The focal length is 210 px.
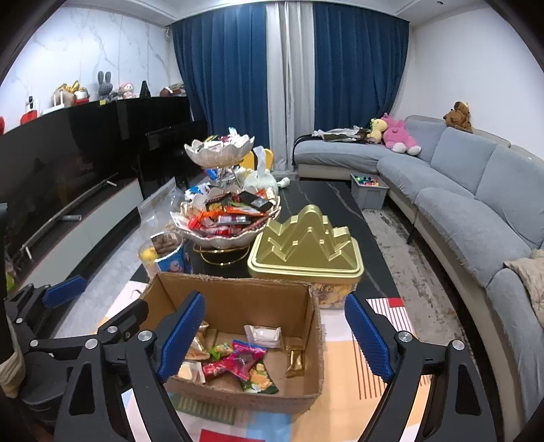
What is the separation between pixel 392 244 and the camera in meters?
1.191

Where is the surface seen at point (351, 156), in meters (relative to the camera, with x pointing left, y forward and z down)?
(-0.653, 1.629, -0.661)

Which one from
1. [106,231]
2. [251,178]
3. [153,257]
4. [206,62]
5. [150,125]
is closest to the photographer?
[153,257]

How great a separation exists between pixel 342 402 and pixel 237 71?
109.55 inches

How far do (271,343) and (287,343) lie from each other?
41mm

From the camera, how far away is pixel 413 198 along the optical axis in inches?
41.12

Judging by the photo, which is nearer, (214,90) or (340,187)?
(340,187)

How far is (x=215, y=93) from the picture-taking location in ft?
6.699

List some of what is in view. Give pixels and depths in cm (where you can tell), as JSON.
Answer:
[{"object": "gold mountain-shaped tin", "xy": [306, 248], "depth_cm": 34.1}, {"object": "open cardboard box", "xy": [316, 337], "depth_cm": 20.1}, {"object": "grey sofa", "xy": [459, 190]}, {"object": "two-tier shell-shaped bowl stand", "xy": [224, 218], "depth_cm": 47.1}]

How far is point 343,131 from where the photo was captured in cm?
200.1

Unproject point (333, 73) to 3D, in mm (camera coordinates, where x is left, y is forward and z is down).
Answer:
(-687, 1882, -1906)

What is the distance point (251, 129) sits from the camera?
7.469 ft

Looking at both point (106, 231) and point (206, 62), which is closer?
point (106, 231)

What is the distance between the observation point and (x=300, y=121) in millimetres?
2254

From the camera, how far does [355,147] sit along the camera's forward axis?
1.692 meters

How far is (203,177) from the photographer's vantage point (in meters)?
2.377

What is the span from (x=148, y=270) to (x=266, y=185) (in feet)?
1.644

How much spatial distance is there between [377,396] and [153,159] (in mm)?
2078
